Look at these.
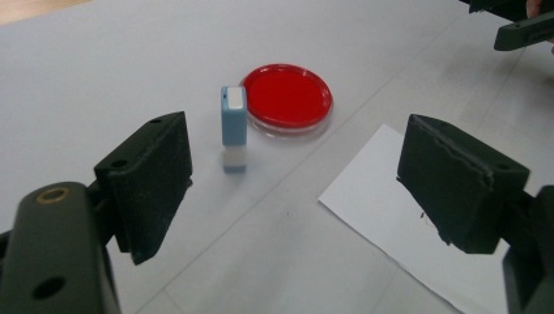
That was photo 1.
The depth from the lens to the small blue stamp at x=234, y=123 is 6 in.
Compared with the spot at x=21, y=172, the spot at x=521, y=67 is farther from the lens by 7 in.
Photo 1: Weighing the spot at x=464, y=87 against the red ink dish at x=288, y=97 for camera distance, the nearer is the red ink dish at x=288, y=97.
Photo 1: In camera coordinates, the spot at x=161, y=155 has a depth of 3 in.
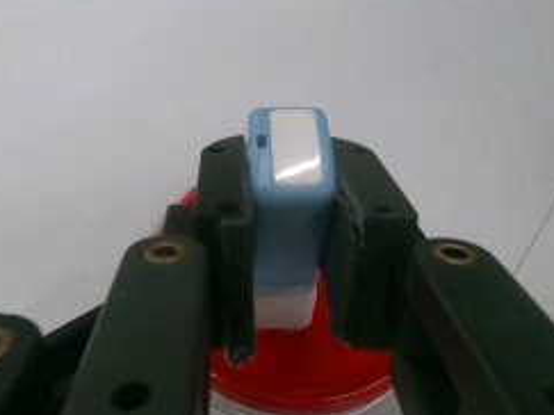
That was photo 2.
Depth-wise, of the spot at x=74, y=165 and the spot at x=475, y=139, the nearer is the spot at x=74, y=165.
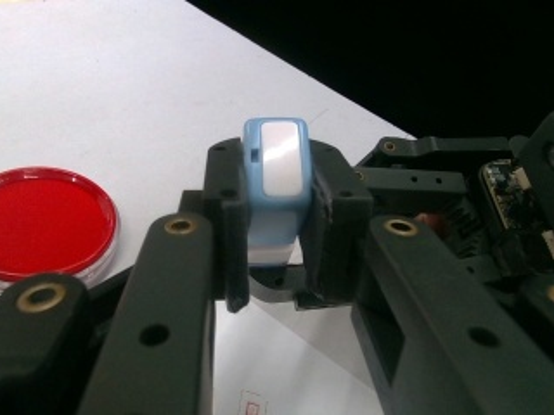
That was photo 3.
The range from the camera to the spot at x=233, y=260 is 3 in.
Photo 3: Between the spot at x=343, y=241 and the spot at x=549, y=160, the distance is 4 in.
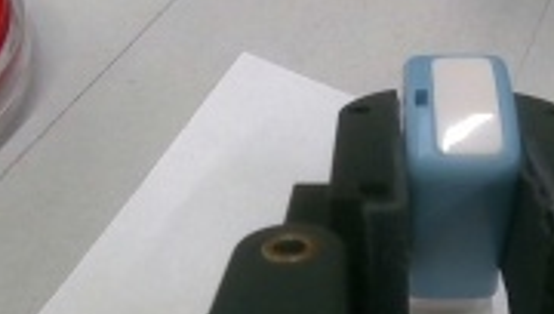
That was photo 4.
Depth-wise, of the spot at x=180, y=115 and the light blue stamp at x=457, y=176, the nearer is the light blue stamp at x=457, y=176.
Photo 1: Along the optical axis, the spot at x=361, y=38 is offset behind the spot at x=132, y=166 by 10 in.
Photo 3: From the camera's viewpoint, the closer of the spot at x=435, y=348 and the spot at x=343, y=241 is the spot at x=435, y=348.
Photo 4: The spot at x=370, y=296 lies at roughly 3 in from the camera.
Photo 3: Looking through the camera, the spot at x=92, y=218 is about 8 in away.
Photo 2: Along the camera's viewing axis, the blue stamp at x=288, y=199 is 4 in out.
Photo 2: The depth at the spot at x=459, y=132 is 7 in.
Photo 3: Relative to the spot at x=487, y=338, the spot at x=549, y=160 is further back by 3 in.
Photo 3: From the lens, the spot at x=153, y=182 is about 10 in away.
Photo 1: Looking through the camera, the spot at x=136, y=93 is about 9 in away.
